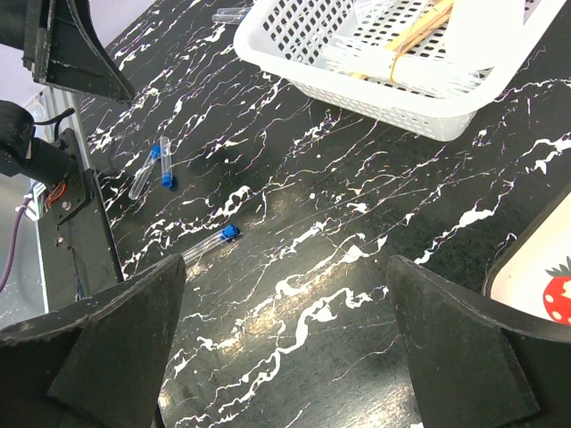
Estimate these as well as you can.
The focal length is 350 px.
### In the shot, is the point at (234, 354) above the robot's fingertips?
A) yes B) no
B

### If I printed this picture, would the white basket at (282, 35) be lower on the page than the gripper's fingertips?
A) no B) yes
A

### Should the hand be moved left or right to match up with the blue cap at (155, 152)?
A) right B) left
B

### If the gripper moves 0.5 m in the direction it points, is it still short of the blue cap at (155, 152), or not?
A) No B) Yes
A

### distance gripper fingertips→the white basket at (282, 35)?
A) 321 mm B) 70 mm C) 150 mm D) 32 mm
A

